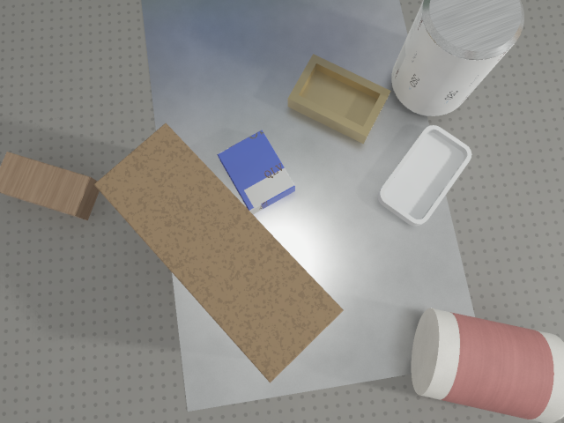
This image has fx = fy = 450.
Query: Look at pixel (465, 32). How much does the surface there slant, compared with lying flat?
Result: 0°
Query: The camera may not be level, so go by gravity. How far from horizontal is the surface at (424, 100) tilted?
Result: 90°
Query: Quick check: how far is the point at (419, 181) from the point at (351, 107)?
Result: 9.3 centimeters
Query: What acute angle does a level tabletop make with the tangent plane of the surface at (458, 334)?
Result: 32°
